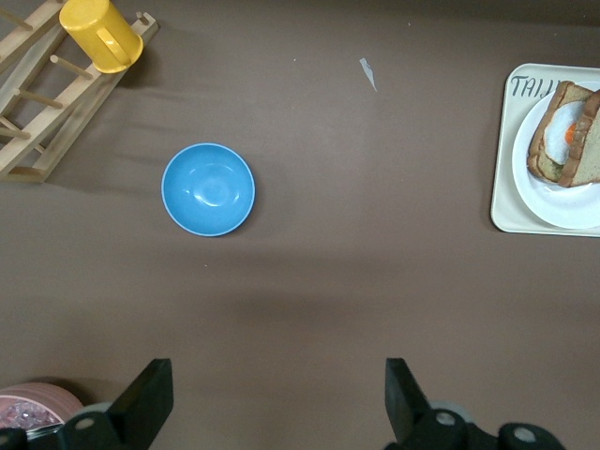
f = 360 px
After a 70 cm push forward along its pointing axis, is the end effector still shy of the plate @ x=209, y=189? no
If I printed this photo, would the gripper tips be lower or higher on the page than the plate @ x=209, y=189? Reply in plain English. In the photo, the gripper tips appear lower than the plate @ x=209, y=189.
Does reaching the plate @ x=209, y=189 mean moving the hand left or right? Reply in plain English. Relative to the gripper, the plate @ x=209, y=189 is on the left.
